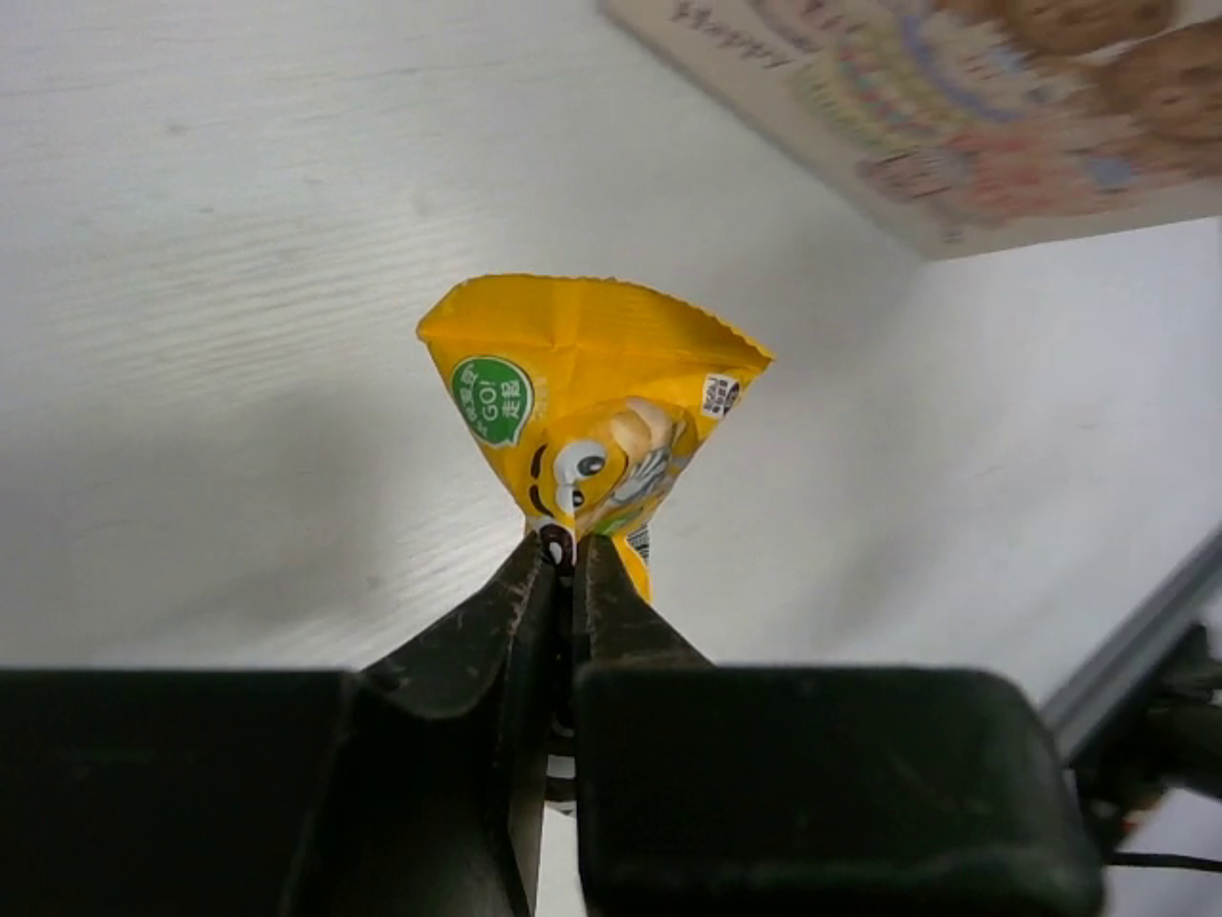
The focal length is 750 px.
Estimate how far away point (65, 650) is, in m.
0.19
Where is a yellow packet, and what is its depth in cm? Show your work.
Location: (592, 386)
Endpoints: (418, 330), (683, 467)
Size in the image = √((683 − 418)² + (467 − 330)²) = 298 px
True size ≈ 5.3 cm
Depth = focal length × true size / size in the image = 750 × 5.3 / 298 = 13.3 cm
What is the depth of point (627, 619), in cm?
9.6
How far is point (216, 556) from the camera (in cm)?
20.8
